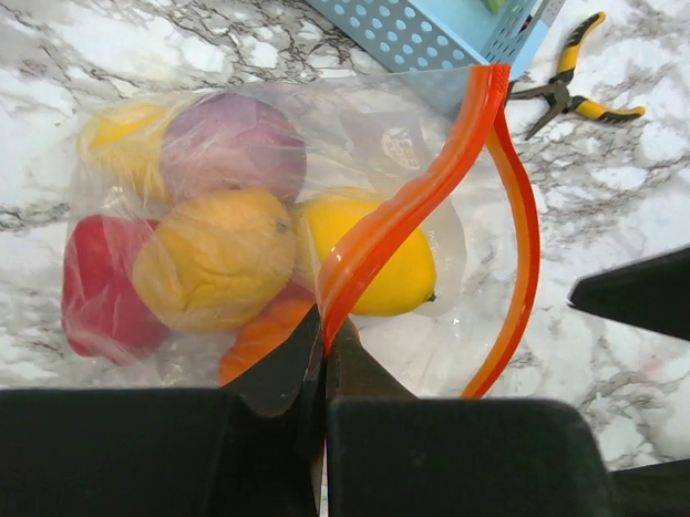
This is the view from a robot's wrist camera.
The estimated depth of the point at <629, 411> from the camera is 42.1 centimeters.
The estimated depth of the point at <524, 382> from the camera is 38.6 centimeters.
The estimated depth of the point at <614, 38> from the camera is 45.6 centimeters.
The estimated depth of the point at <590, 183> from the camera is 42.9 centimeters.
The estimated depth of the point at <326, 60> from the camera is 35.4 centimeters.
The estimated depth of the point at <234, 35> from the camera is 33.3 centimeters.
